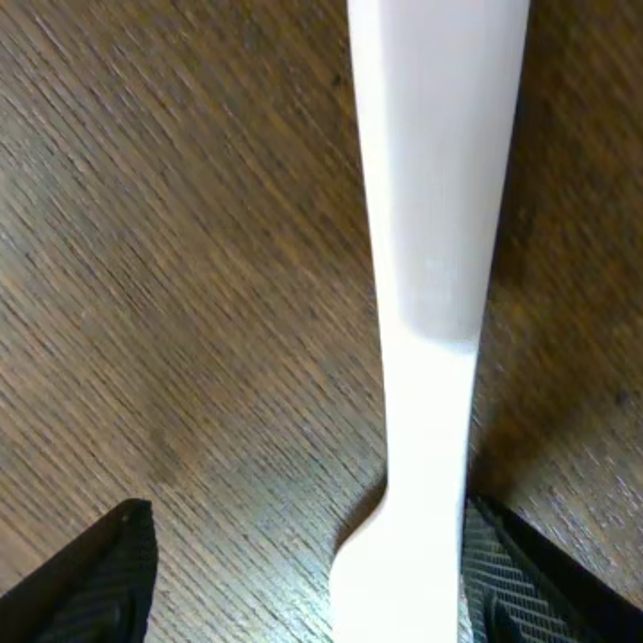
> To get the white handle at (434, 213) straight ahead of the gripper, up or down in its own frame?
up
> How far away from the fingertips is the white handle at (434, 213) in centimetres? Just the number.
5.4
